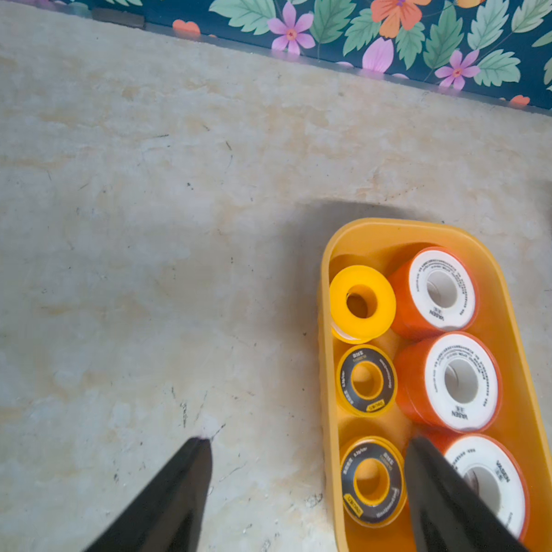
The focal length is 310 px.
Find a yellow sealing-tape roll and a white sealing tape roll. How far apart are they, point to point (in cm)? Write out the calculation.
Yellow sealing-tape roll: pixel (362, 292), depth ≈ 26.9 cm
White sealing tape roll: pixel (479, 458), depth ≈ 22.2 cm
Difference in the image plane ≈ 13.4 cm
Depth difference = 26.9 − 22.2 = 4.7 cm
Straight-line distance = √(difference in the image plane² + depth difference²) = √(13.4² + 4.7²) = 14.2 cm
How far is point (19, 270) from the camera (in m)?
0.247
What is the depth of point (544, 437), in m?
0.225
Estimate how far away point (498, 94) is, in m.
0.483
